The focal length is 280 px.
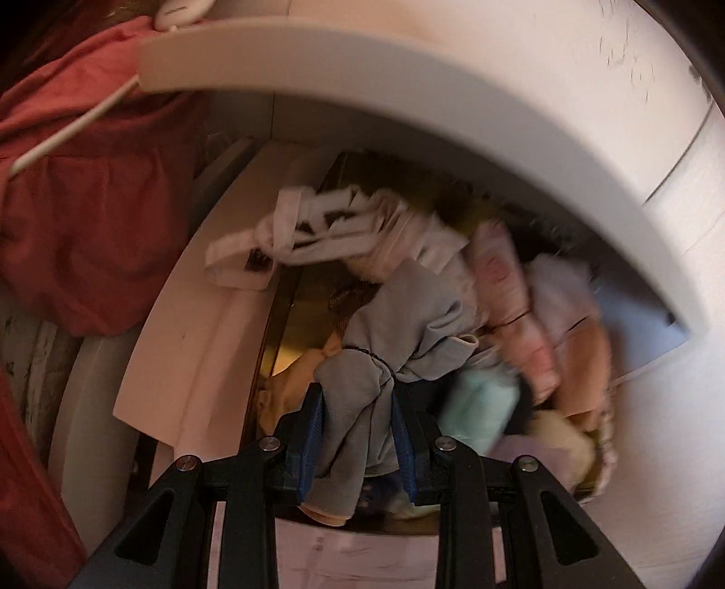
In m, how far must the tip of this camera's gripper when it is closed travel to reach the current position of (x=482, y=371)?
0.067

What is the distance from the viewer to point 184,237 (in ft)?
0.698

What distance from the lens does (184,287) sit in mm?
198

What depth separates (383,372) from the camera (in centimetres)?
11.5

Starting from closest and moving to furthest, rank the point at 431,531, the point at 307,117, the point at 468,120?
the point at 468,120, the point at 431,531, the point at 307,117

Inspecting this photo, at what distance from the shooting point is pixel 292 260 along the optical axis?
157 millimetres

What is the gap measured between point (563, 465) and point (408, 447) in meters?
0.128

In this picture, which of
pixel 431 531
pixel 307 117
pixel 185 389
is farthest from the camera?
pixel 307 117

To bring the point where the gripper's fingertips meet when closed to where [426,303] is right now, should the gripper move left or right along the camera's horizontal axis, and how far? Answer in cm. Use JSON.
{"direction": "right", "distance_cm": 3.0}

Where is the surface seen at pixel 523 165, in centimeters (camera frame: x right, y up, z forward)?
(7.0, 6.4, 8.7)

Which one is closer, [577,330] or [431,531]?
[431,531]

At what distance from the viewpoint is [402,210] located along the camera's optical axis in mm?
183

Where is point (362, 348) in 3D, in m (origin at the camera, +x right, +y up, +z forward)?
(0.003, -0.013, 0.118)

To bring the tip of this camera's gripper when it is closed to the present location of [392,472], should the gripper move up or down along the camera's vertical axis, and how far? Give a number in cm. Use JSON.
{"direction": "down", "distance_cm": 4.8}

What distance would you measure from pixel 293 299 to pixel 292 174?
0.135 metres

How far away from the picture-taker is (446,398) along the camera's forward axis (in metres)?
0.143

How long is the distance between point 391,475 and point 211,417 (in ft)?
0.377

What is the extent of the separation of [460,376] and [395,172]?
199 mm

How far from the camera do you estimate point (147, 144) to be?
12.7 cm

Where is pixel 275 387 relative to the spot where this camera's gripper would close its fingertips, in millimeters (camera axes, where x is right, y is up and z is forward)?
(-46, -5, 20)

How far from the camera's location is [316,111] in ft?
0.901

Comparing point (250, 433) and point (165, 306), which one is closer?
point (250, 433)

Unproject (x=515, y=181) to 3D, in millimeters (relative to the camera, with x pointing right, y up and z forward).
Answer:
(217, 186, 300)

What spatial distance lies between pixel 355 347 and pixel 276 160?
0.292 meters

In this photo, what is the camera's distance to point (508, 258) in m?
0.210

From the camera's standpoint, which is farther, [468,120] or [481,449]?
[481,449]

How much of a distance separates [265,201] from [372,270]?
6.42 inches
